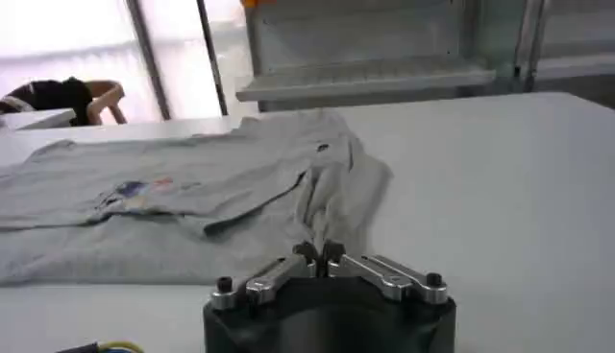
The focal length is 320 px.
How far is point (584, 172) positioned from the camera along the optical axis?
32.1 centimetres

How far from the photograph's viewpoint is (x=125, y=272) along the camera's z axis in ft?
0.829

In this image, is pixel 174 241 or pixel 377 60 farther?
pixel 377 60

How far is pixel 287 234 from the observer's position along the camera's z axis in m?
0.258

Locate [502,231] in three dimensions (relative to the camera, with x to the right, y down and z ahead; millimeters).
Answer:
(153, 39, 254)

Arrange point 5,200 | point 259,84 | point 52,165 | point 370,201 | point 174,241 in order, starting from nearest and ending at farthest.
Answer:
point 174,241, point 370,201, point 5,200, point 52,165, point 259,84

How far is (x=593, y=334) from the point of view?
0.173m

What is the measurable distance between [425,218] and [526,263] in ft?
0.269

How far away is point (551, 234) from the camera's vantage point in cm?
24.5

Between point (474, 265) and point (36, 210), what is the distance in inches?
17.75

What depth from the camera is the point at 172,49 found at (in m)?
1.768

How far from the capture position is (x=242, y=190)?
34.1 centimetres

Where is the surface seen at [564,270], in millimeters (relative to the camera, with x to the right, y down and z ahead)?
(171, 60, 213)

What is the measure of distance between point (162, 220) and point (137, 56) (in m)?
1.901

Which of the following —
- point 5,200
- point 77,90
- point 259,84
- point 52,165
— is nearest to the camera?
point 5,200

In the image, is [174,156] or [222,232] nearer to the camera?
[222,232]

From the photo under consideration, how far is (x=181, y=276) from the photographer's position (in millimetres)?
243

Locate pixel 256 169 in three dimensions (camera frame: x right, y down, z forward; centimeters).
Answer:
(-6.5, -1.6, 37.7)

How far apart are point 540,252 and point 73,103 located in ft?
6.932

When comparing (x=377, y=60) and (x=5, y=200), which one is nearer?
(x=5, y=200)

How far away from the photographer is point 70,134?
0.669 meters

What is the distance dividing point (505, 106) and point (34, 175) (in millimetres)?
741

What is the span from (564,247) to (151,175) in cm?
43.6
